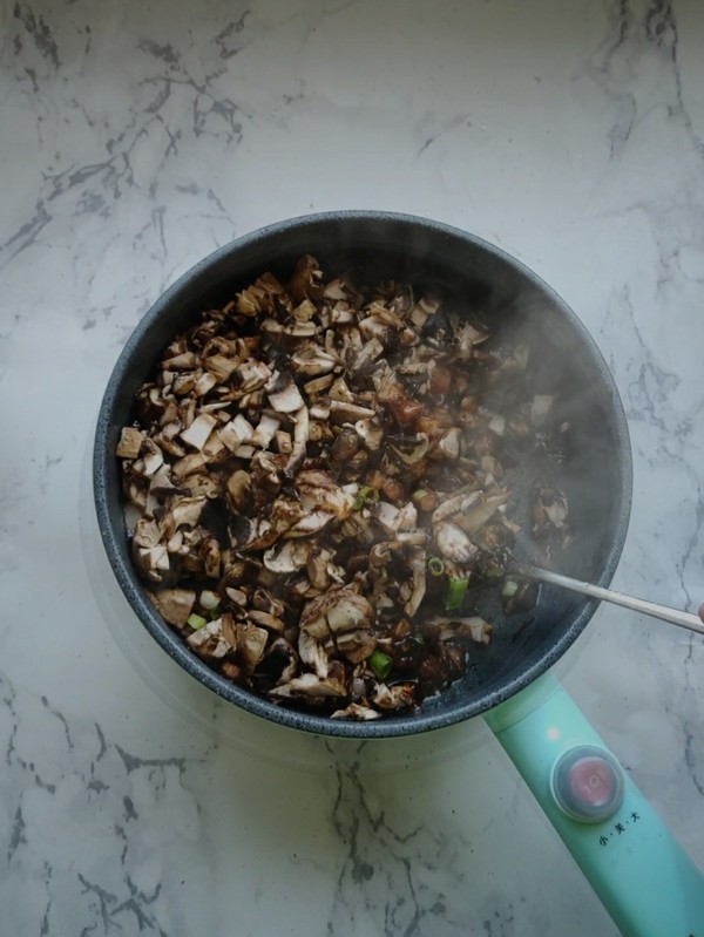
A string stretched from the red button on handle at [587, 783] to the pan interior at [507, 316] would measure 21 centimetres.
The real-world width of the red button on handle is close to 3 centimetres.
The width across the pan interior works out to 23 centimetres.
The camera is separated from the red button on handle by 60 centimetres.
